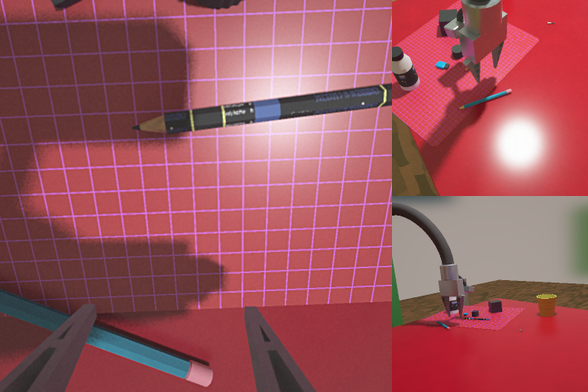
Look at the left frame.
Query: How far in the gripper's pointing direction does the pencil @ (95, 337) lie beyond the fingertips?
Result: about 0.020 m
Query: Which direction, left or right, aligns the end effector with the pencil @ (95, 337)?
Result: left
